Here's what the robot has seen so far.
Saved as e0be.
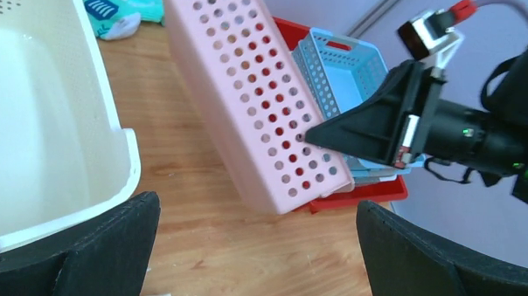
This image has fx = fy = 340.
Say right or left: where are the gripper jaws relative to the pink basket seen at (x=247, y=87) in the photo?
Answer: Right.
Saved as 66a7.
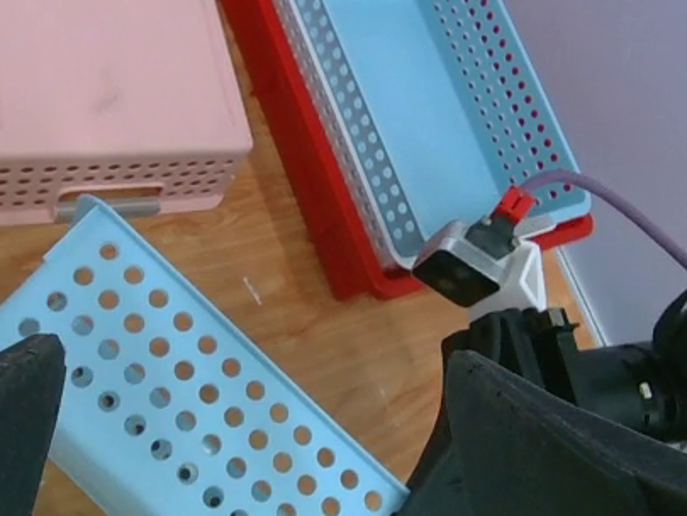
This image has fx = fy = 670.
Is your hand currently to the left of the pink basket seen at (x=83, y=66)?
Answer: No.
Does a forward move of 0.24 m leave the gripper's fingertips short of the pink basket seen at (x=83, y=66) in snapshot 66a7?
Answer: Yes.
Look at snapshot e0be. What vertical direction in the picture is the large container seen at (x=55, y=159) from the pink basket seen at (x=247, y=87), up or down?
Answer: Down.
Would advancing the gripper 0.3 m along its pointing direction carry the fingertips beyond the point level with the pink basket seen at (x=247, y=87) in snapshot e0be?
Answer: Yes.
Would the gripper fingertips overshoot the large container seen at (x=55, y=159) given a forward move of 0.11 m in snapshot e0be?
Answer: No.
